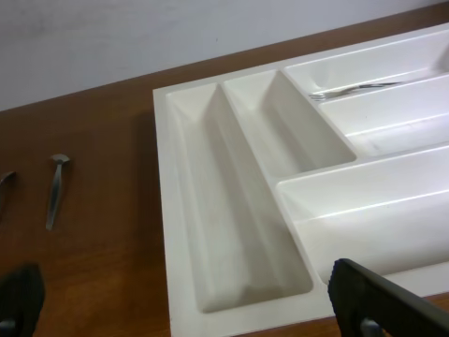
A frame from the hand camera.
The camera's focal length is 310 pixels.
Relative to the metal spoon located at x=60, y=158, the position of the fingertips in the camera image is lower.
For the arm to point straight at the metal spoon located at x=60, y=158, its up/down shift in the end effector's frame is 10.2 cm down.
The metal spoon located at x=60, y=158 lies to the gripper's left.
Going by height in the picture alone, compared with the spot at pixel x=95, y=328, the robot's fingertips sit higher.
